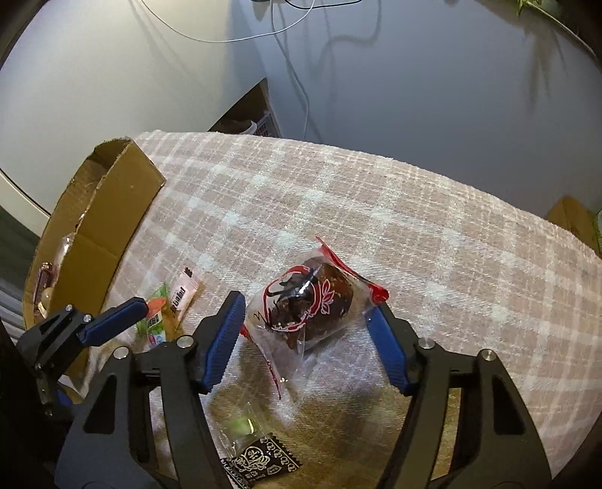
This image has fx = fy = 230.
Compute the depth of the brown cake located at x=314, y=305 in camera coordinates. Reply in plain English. The brown cake located at x=314, y=305 is at a depth of 95 mm.
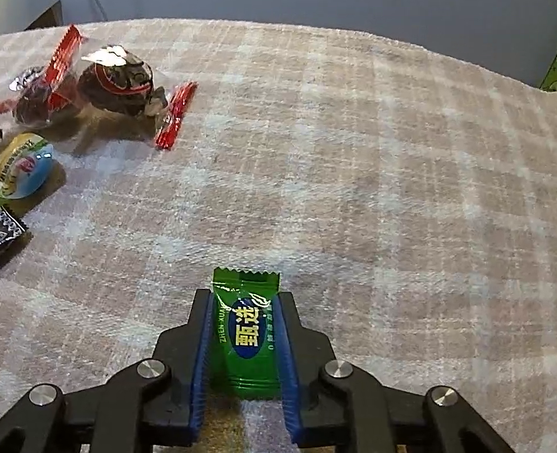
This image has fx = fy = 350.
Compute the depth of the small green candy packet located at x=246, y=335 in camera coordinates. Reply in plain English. The small green candy packet located at x=246, y=335 is at a depth of 113 mm.
